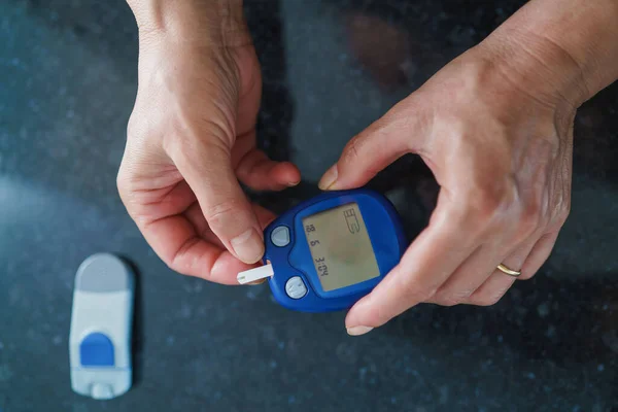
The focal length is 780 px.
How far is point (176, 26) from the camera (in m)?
0.372
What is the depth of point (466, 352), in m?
0.414
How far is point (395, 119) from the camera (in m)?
0.351
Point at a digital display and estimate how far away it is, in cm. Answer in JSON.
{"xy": [340, 247], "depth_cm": 38.3}
